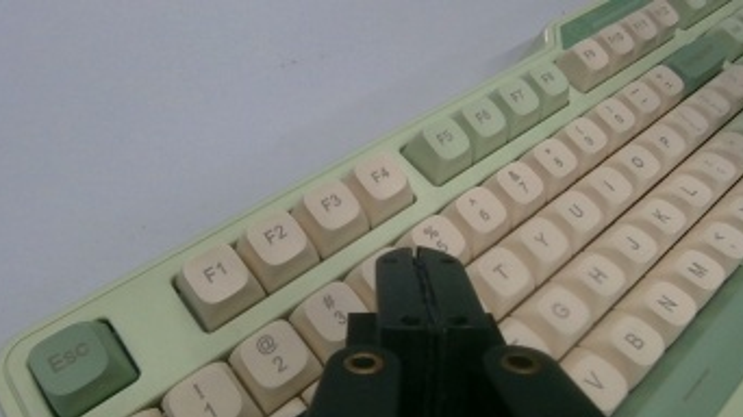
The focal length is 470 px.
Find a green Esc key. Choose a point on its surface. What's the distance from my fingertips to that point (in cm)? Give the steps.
Where the fingertips would meet: at (405, 292), depth ≈ 11.4 cm
Green Esc key: at (81, 365), depth ≈ 10.8 cm
Ahead = object depth - fingertip depth = 10.8 - 11.4 = -0.6 cm
Right of the fingertips ≈ -7.5 cm
Down from the fingertips ≈ 1.7 cm
Distance = √(ahead² + right² + down²) = √((-0.6)² + (-7.5)² + 1.7²) = 7.7 cm
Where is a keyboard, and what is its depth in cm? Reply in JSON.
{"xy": [613, 179], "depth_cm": 16.3}
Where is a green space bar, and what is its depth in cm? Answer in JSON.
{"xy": [681, 396], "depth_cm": 12.5}
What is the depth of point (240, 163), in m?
0.195
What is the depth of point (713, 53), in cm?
20.6
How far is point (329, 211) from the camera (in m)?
0.137
